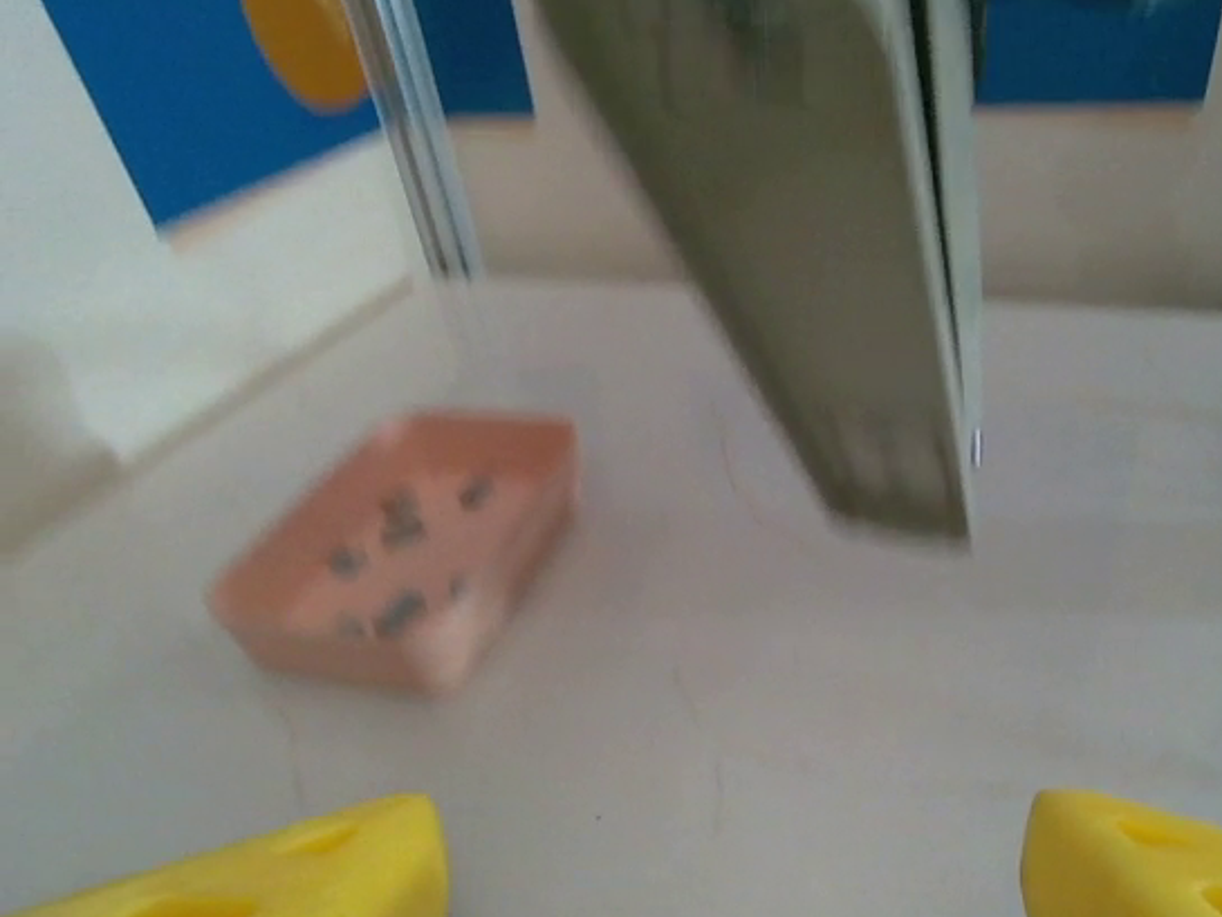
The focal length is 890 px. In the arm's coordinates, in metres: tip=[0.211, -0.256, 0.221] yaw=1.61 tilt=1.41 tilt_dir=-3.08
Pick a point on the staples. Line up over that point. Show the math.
Staples: at (404, 613)
Going straight down, the gripper lands: below the picture
Offset right in the picture ≈ -0.190 m
Offset up in the picture ≈ 0.279 m
Picture right, in the arm's axes = (cos(yaw), sin(yaw)) = (cos(1.61), sin(1.61)) = (-0.039, 0.999)
Picture up, in the arm's axes = (-sin(yaw), cos(yaw)) = (-0.999, -0.039)
Move = offset right × picture right + offset up × picture up = -0.190 × (-0.039, 0.999) + 0.279 × (-0.999, -0.039) = (-0.271, -0.201) m
Goal = tip + move = (0.211, -0.256) + (-0.271, -0.201) = (-0.060, -0.457) m
Length of the move = √((-0.271)² + (-0.201)²) = 0.337 m
Already lined up (within 0.02 m)? 0.337 ≥ 0.02, so no
